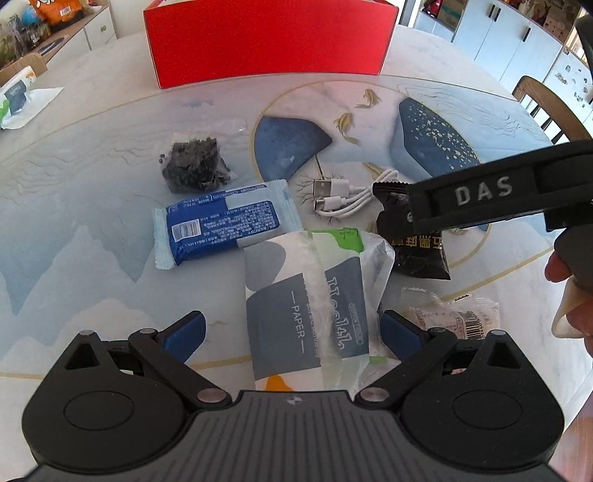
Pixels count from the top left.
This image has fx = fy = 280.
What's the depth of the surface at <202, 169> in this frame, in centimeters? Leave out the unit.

17.5

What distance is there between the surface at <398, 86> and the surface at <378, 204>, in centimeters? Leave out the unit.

20.7

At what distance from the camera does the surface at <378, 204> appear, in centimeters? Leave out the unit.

20.6

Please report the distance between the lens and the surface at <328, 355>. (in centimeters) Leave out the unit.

11.5

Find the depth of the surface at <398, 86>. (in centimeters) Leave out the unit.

29.5

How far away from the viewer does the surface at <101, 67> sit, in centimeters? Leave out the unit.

29.8

